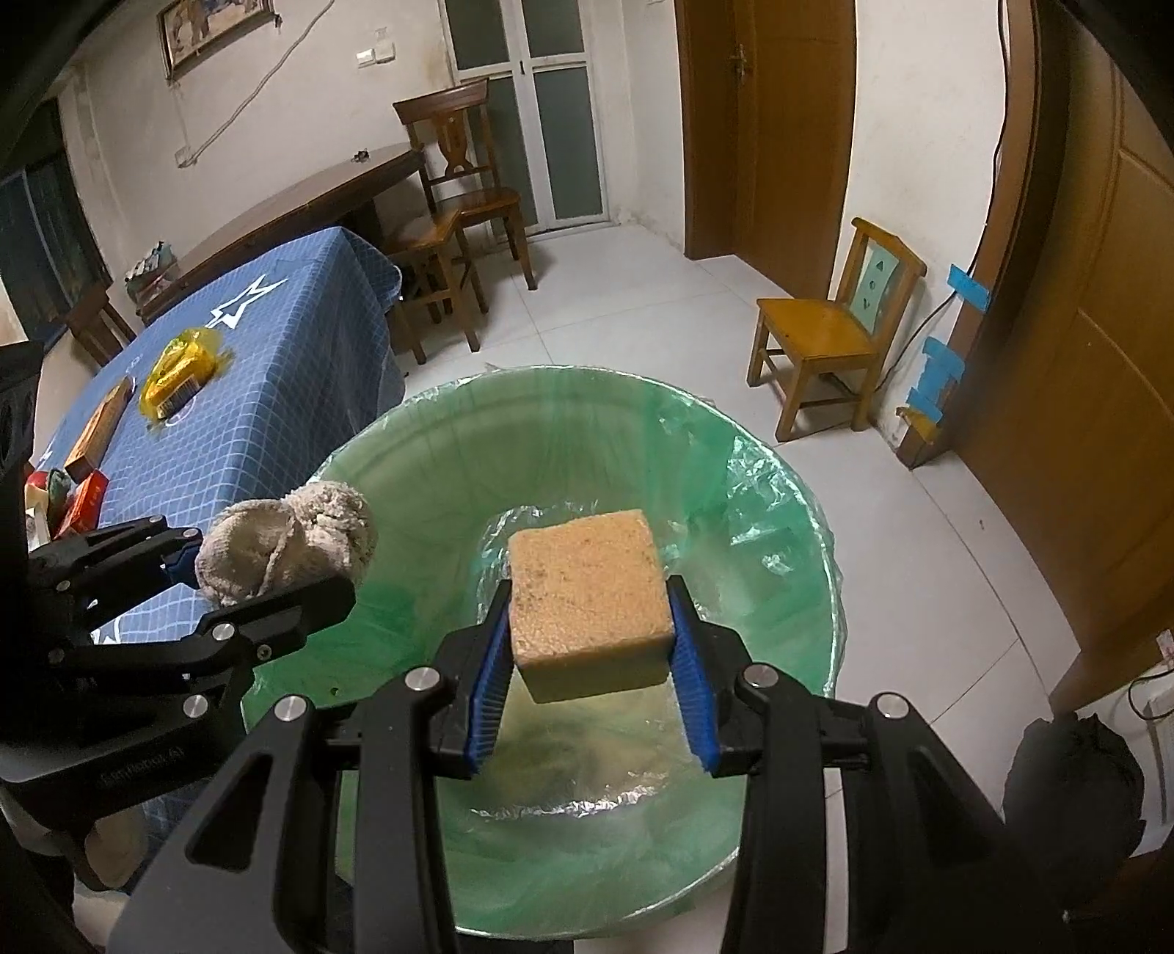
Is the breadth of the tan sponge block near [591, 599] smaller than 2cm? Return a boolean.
false
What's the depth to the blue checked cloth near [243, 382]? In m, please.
0.258m or so.
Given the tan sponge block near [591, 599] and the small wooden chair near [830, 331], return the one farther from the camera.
The small wooden chair.
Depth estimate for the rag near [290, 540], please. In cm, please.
Maybe 11.1cm.
